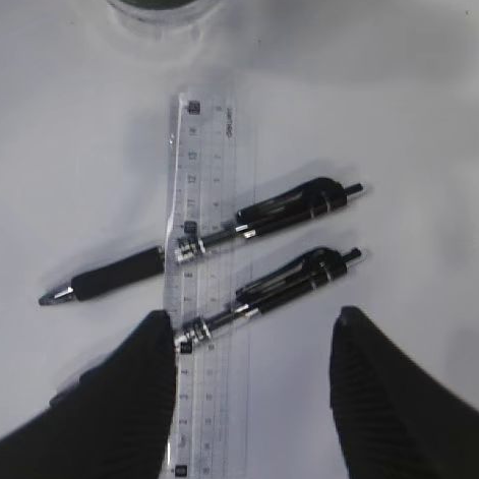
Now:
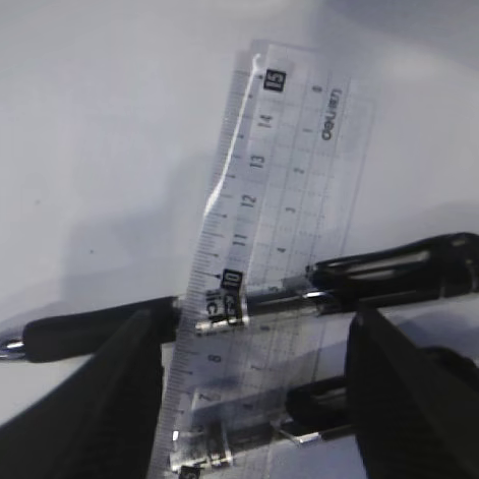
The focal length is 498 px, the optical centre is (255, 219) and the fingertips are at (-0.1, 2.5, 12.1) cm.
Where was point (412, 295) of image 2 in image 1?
[296, 218]
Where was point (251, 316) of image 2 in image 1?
[206, 248]
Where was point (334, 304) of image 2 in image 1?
[253, 233]
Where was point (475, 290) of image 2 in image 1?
[329, 209]
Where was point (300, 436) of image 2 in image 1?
[248, 312]
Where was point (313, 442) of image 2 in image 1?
[256, 316]
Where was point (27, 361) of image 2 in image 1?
[76, 301]
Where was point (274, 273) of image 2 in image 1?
[214, 219]
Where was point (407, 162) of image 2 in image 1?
[280, 141]
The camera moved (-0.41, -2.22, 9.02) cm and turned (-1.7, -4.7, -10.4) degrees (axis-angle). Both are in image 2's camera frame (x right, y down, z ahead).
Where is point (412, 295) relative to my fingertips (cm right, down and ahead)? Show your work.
In image 1: (296, 218)
Lens distortion: small
With the camera's turn undone = (296, 218) rotated by (1.7, 4.7, 10.4) degrees = (338, 214)
Parallax in y = 214 - 295 = -81 px
Pixels from centre = 214 - 219 = -5 px
Depth = (focal length * move down - pixels from centre * move ahead) / parallax = (498 * (-2.22) - (-5) * 9.02) / (-81) = (-1105.56 - (-45.1)) / (-81) = -1060.46 / (-81) = 13.1 cm
Right of the camera = (x - centre x) * depth / focal length = (412 - 255) * 13.1 / 498 = 4.1 cm
Down from the camera = (y - centre y) * depth / focal length = (295 - 219) * 13.1 / 498 = 2.0 cm
From the fingertips = (right, down, depth) - fingertips = (4.1, 2.0, 13.1) - (-0.1, 2.5, 12.1) = (4.2, -0.5, 1.0) cm
If I closed now, would that point be between the fingertips? maybe
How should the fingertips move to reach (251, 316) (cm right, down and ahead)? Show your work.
In image 1: (206, 248)
Lens distortion: small
With the camera's turn undone = (206, 248) rotated by (1.7, 4.7, 10.4) degrees = (244, 228)
Parallax in y = 228 - 316 = -88 px
Pixels from centre = 228 - 219 = 9 px
Depth = (focal length * move down - pixels from centre * move ahead) / parallax = (498 * (-2.22) - 9 * 9.02) / (-88) = (-1105.56 - 81.18) / (-88) = -1186.74 / (-88) = 13.5 cm
Right of the camera = (x - centre x) * depth / focal length = (251 - 255) * 13.5 / 498 = -0.1 cm
Down from the camera = (y - centre y) * depth / focal length = (316 - 219) * 13.5 / 498 = 2.6 cm
From the fingertips = (right, down, depth) - fingertips = (-0.1, 2.6, 13.5) - (-0.1, 2.5, 12.1) = (0.0, 0.1, 1.4) cm
If I closed now, would that point be between the fingertips? maybe
